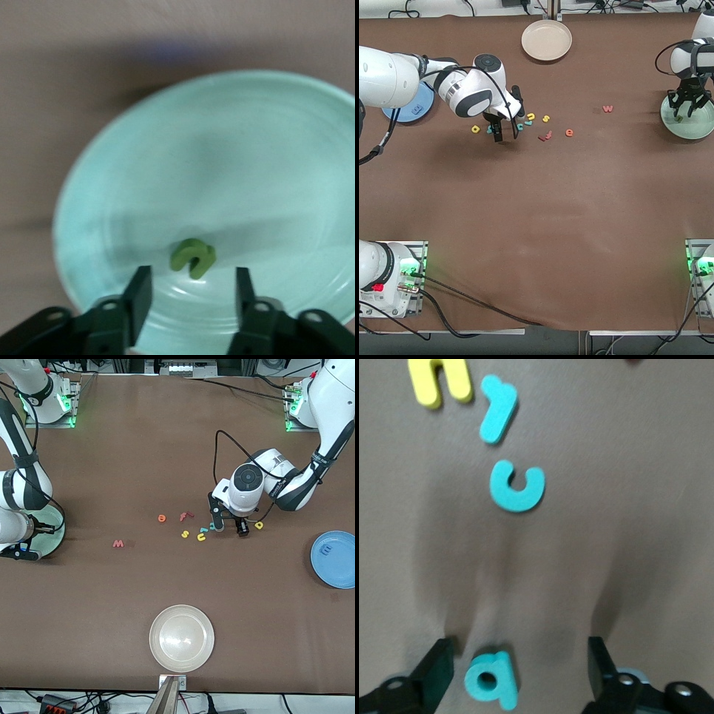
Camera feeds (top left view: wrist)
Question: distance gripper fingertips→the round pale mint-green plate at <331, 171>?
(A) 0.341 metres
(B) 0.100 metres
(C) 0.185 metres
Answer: (B) 0.100 metres

